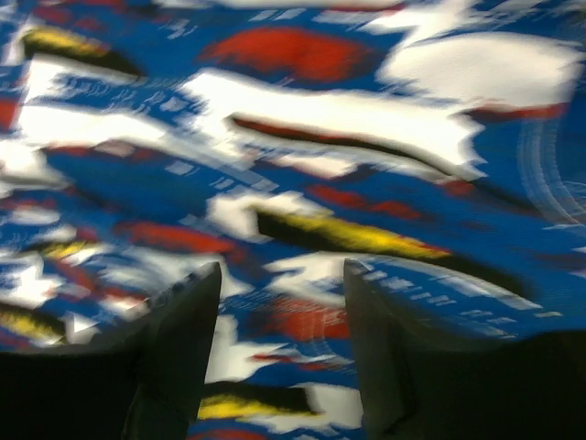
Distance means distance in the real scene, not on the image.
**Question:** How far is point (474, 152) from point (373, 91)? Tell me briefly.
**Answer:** About 6.7 cm, straight-line.

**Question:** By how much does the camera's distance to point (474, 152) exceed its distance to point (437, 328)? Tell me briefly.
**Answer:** The gap is 10.9 cm.

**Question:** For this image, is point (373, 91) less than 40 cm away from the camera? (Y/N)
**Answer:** Y.

